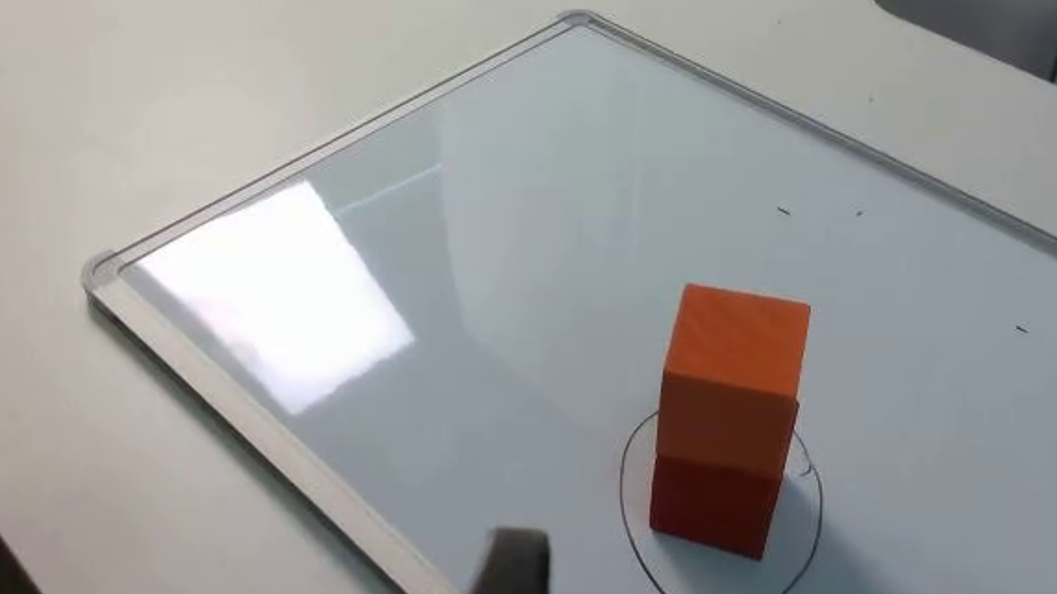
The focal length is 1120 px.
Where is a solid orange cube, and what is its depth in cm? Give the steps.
Pixel: (735, 354)
Edges: (717, 468), (746, 295)
Size in pixels = √((746 − 717)² + (468 − 295)²) = 175 px
Physical size ≈ 6.8 cm
Depth = focal length × physical size ÷ size in pixels = 1120 × 6.8 ÷ 175 = 43.5 cm
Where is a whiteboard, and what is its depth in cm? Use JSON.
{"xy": [426, 313], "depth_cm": 58.2}
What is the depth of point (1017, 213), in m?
0.646
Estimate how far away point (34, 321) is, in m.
0.585
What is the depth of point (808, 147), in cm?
68.9
